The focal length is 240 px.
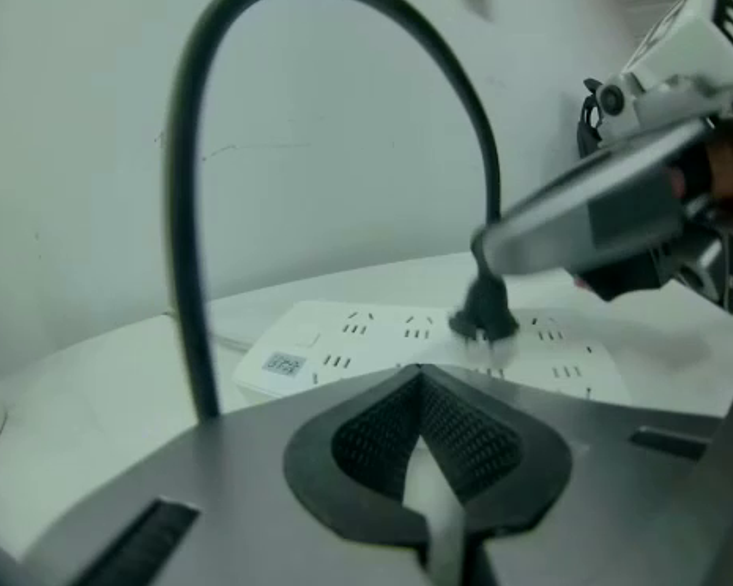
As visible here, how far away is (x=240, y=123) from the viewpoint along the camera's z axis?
10.00 inches

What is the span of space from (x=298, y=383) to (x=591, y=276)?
17.5cm

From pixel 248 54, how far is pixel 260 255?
27.7cm

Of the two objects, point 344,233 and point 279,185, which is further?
point 344,233

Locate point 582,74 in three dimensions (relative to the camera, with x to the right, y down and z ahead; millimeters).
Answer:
(738, -763, 395)

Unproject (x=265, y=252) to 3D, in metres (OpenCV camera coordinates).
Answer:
(-0.143, -0.053, 0.331)

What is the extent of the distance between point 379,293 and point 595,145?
657mm

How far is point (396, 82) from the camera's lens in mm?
287

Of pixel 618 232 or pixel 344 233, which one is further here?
pixel 344 233

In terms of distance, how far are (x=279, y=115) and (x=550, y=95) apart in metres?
0.71

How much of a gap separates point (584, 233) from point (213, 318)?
1.114 ft

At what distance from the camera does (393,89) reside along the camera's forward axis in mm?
290

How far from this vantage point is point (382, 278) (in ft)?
1.04

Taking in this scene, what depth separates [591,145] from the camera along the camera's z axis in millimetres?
342

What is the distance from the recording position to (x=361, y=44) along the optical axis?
0.25 m

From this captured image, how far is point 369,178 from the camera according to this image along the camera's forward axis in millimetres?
339

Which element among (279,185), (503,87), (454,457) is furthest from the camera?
(503,87)

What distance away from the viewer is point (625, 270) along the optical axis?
0.08 m

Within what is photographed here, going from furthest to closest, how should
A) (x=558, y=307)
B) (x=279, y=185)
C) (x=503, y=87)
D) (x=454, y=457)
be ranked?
1. (x=503, y=87)
2. (x=279, y=185)
3. (x=558, y=307)
4. (x=454, y=457)

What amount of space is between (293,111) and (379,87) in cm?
13.7

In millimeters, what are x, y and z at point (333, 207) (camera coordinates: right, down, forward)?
(-52, -124, 339)

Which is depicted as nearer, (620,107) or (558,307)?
(620,107)

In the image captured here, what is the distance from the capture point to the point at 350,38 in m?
0.24
